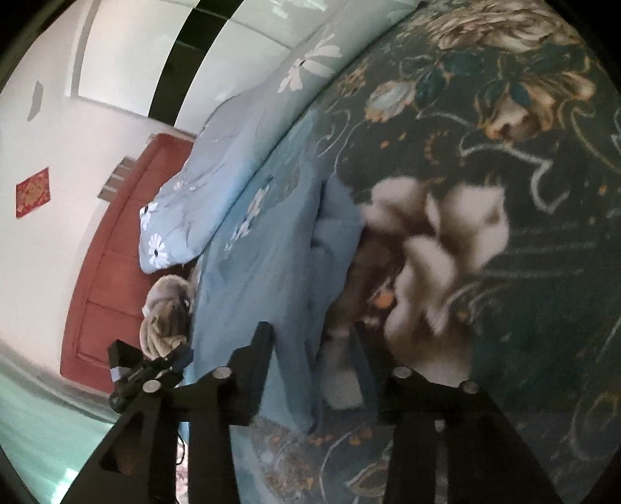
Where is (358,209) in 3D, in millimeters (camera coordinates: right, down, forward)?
(38, -45, 178)

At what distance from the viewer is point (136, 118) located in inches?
52.07

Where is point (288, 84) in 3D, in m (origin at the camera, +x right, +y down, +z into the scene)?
(-0.042, -0.368, 0.373)

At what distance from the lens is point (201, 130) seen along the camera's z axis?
1.218 metres

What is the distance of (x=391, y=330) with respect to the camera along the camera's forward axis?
0.402 ft

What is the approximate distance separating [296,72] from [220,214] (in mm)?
459

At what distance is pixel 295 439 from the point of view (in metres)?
0.152

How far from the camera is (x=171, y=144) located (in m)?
1.348

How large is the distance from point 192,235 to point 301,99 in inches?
25.55

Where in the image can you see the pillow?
(217,163)

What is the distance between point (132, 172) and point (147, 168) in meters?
0.107

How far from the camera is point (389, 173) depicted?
0.526 ft

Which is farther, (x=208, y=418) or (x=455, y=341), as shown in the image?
(x=455, y=341)

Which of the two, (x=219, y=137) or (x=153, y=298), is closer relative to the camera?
(x=153, y=298)

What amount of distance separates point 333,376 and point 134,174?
5.378 feet

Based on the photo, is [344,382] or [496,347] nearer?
[496,347]

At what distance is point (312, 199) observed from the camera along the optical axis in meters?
0.193

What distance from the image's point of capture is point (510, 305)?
73 mm
